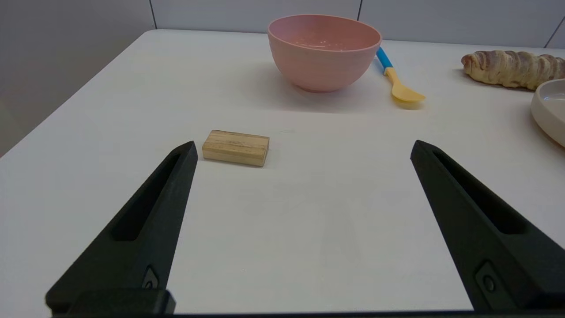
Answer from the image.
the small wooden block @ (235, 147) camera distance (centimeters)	27.3
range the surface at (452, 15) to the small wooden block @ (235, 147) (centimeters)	55.1
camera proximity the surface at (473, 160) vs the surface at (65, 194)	surface at (65, 194)
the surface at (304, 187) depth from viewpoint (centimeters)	25.8
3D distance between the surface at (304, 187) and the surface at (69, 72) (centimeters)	66.8
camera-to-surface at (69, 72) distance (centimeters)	63.3
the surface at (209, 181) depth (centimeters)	25.8
